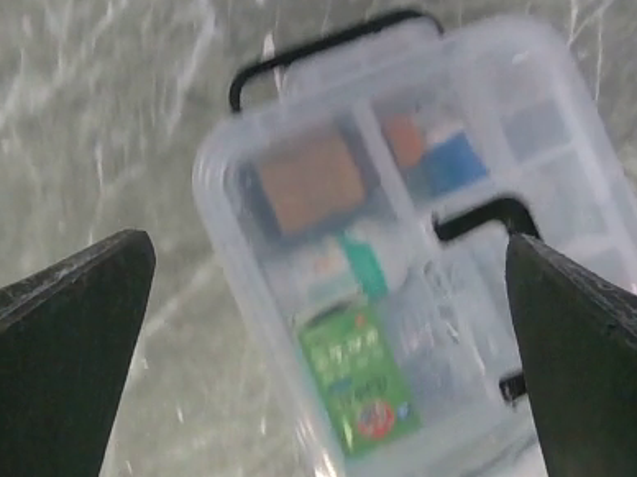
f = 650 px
Were the photo printed and hung upside down on a wall, which of the black handle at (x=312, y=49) or the green packet at (x=363, y=390) would be seen nearer the floor?
the black handle
Relative to the black handle, does the green packet at (x=363, y=390) belong to the background or the foreground of the shot?
the foreground
Suppose a depth sensor read the black handle as exactly as far away as the green packet at (x=363, y=390), and the reading for the green packet at (x=363, y=390) was accurate. Was the reading for the black handle too high or too low?
too low
